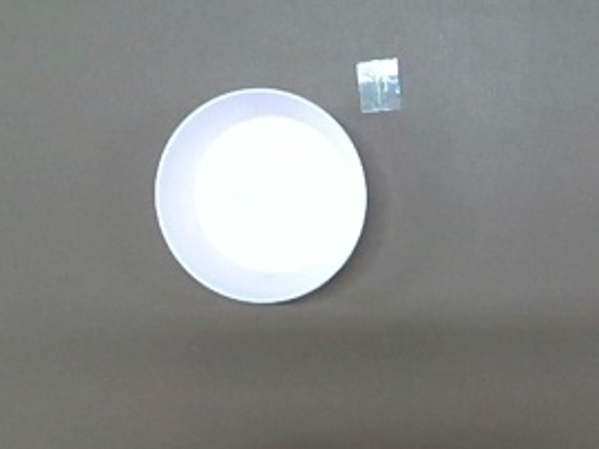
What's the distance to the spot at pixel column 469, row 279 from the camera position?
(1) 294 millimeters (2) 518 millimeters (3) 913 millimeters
(2) 518 millimeters
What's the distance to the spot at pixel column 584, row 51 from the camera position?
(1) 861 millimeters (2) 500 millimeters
(2) 500 millimeters
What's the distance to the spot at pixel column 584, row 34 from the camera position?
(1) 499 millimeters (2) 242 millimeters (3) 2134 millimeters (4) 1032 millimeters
(1) 499 millimeters
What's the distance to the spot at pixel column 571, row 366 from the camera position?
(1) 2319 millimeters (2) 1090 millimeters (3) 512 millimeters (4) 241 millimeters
(3) 512 millimeters
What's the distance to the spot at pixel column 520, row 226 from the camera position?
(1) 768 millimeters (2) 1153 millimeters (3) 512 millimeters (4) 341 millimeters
(3) 512 millimeters
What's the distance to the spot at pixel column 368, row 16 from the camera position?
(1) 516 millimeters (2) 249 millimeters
(1) 516 millimeters
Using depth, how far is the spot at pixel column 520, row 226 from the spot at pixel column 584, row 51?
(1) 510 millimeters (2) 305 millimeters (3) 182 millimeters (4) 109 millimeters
(4) 109 millimeters
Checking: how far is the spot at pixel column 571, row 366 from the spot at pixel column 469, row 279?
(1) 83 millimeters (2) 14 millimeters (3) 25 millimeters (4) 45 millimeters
(1) 83 millimeters
